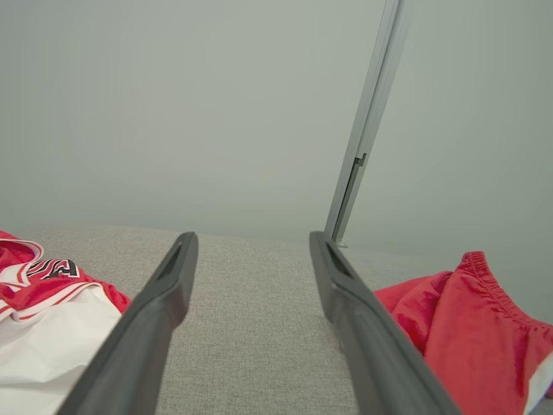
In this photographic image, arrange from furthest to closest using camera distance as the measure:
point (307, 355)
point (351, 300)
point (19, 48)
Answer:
point (19, 48)
point (307, 355)
point (351, 300)

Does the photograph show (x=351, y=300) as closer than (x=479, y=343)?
Yes

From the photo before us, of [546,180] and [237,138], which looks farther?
[546,180]

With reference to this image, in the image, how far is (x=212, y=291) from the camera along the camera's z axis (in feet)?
1.055

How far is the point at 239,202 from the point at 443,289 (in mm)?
516

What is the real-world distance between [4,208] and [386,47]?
1.013 m

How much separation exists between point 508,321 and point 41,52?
902 millimetres

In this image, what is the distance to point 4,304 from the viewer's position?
0.178 meters

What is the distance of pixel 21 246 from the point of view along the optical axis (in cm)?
30.6

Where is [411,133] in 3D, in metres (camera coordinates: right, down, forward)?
(0.345, -0.190, 0.753)

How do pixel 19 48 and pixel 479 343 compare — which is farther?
pixel 19 48

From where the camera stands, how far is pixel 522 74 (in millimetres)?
723

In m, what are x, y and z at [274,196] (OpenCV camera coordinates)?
(-0.006, -0.029, 0.752)

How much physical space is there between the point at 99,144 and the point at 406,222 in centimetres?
84.4

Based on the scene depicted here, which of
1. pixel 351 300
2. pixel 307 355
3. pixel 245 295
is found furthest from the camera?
pixel 245 295

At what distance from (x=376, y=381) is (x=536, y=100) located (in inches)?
39.46

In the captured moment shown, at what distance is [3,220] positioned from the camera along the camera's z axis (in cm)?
66.6

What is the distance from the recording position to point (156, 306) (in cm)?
7.1

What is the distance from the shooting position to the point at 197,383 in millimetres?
216

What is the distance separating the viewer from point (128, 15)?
0.561 m

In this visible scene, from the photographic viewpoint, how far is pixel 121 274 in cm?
32.1

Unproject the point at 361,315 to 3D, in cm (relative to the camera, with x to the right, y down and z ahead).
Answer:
(2.1, 2.7, 6.9)

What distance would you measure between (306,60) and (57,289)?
637 millimetres
